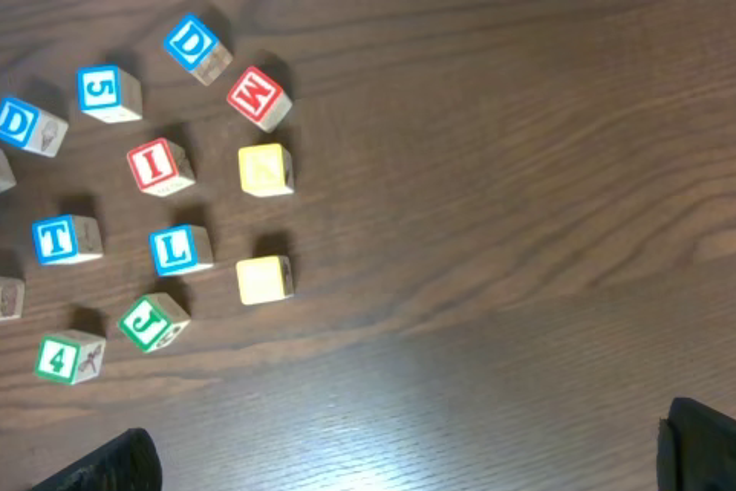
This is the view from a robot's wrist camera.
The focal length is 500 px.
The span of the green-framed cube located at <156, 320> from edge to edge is 3.8 cm.
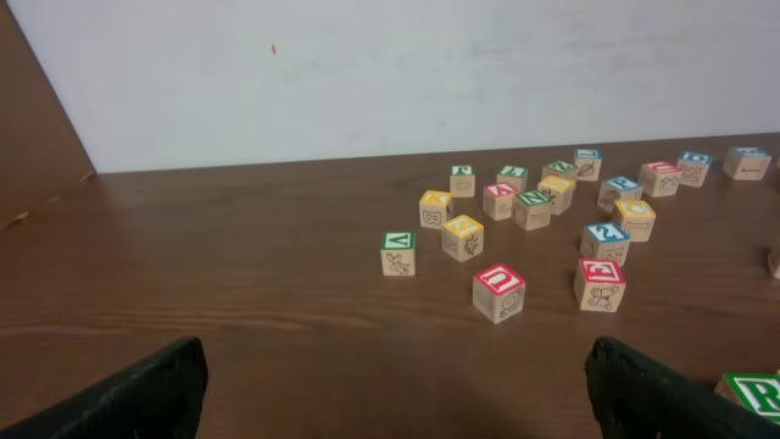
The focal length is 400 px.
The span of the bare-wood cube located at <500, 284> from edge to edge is 4.4 cm.
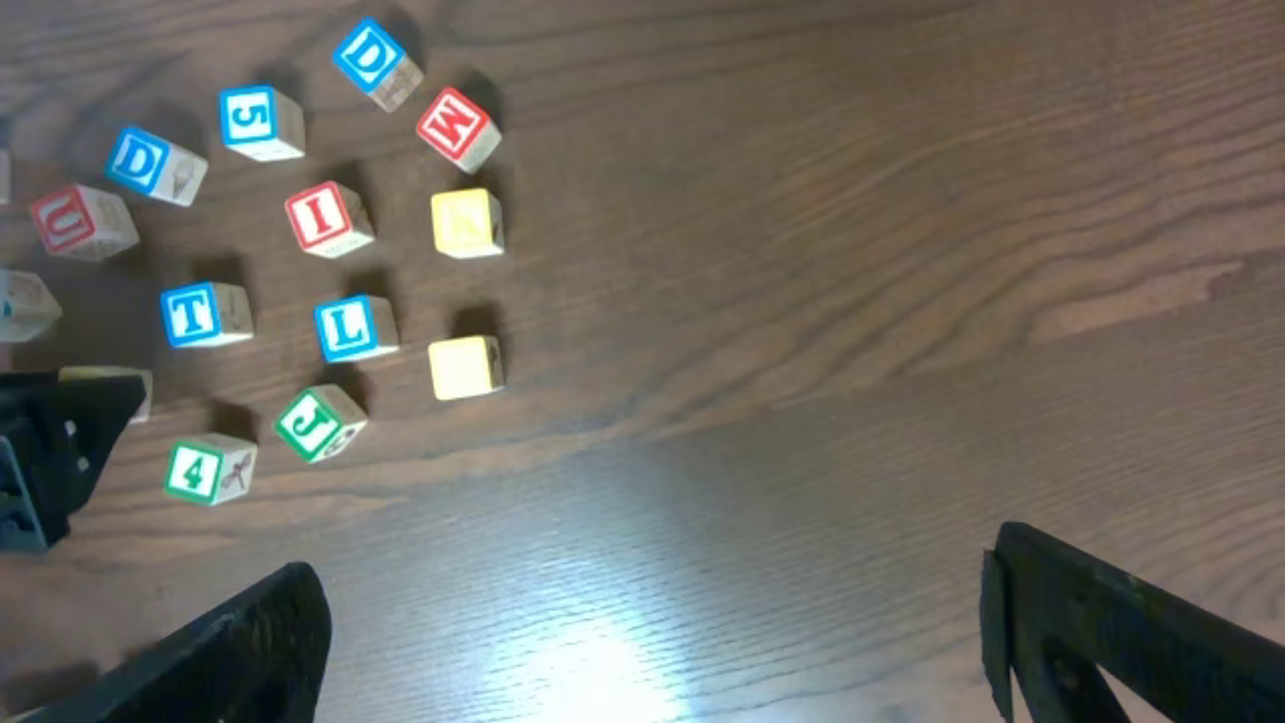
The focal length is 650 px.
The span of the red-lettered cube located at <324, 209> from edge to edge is 3.7 cm.
